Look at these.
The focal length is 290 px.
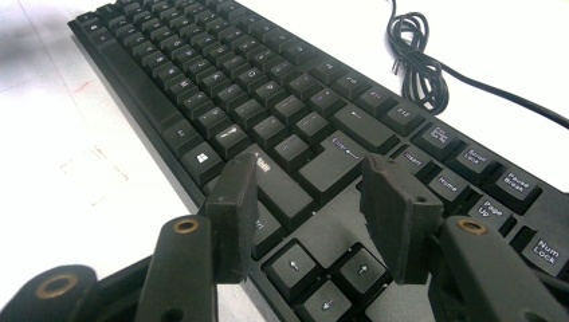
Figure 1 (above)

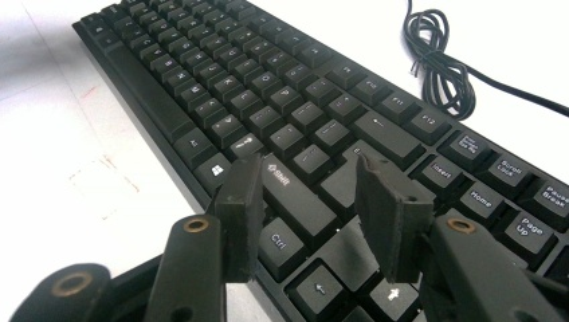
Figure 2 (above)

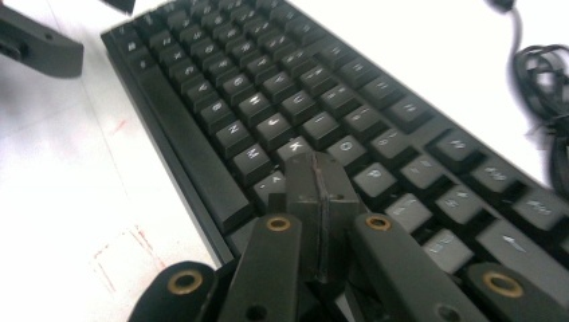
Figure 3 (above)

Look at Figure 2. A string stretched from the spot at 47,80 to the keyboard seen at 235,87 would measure 0.17m.
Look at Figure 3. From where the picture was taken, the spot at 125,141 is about 0.18m away.
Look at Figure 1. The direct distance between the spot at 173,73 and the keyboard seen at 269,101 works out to 0.07m.
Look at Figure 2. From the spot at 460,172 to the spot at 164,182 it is 0.15m.
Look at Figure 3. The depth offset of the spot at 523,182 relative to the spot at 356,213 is 0.04m.
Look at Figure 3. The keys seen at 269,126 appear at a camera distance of 0.15m.
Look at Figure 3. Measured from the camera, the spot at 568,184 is 0.14m away.
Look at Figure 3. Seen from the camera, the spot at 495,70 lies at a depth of 0.19m.
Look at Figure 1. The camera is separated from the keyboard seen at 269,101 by 0.17m.
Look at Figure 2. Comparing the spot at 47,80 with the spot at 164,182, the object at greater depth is the spot at 47,80.
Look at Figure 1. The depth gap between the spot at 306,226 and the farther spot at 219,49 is 0.08m.
